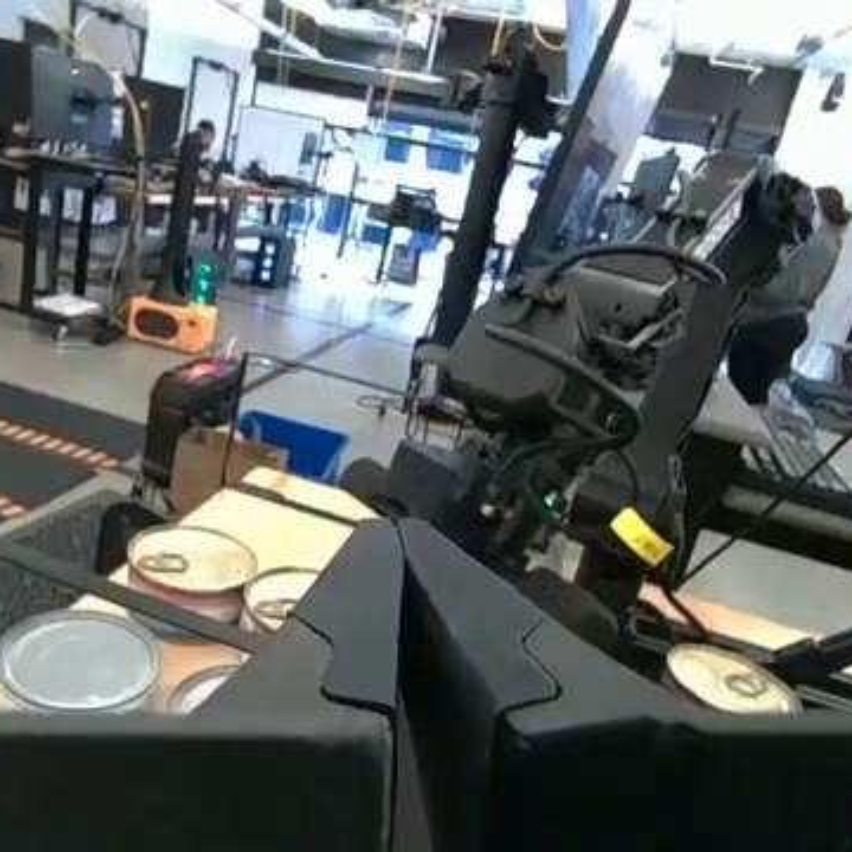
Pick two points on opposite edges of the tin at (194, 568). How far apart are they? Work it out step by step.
Real size ~ 8.2 cm
Edge pixels: (129, 545), (242, 585)
Apparent size = sqrt((242 - 129)**2 + (585 - 545)**2) = 120 px
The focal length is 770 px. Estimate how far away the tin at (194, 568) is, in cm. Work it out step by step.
Depth = focal length * real size / apparent size = 770 * 8.2 / 120 = 52.6 cm
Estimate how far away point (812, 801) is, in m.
0.034
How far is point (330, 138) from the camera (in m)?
5.096
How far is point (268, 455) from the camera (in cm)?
226.9
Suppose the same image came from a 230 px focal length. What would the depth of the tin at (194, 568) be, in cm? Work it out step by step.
Depth = focal length * real size / apparent size = 230 * 8.2 / 120 = 15.7 cm
